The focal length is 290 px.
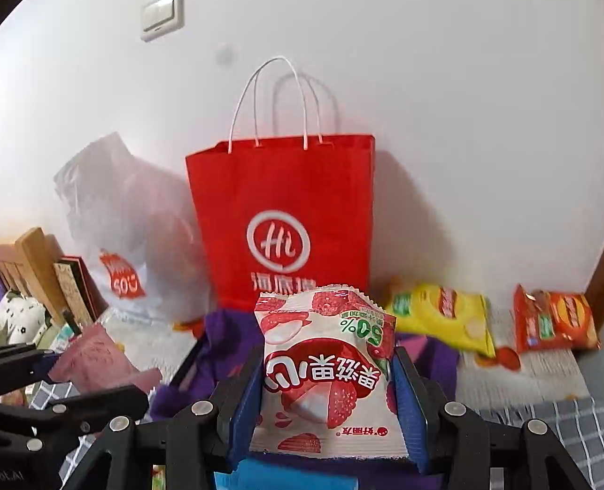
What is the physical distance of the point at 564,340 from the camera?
305 mm

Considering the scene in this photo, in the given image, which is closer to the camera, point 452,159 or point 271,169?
point 271,169

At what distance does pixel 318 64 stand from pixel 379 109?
0.341ft

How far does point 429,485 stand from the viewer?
177mm

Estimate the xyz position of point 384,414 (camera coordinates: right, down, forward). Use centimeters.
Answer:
(2.8, 5.9, 8.5)

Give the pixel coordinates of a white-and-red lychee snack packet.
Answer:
(323, 373)

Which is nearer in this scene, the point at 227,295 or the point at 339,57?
the point at 339,57

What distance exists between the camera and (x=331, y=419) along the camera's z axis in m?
0.087

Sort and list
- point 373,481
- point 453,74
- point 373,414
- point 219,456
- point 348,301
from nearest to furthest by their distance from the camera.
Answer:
point 219,456, point 373,414, point 348,301, point 373,481, point 453,74

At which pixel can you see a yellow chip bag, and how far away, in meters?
[440,316], 0.372 meters

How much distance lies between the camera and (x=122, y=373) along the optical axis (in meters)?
0.121

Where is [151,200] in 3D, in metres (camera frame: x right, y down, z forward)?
(-0.223, -0.071, 0.386)

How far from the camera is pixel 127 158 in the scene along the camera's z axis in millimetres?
357

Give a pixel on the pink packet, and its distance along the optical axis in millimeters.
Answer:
(93, 358), 123 millimeters

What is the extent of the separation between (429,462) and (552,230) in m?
0.482

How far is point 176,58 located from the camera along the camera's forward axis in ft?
1.192

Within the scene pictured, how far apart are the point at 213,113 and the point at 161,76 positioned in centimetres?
13.1

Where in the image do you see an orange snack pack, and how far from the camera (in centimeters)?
(553, 321), 32.3 centimeters

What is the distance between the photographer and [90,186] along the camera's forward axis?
0.308 meters

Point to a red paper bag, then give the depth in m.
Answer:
[285, 223], 0.340 m

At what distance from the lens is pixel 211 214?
36.4 centimetres

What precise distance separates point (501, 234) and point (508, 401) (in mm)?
256
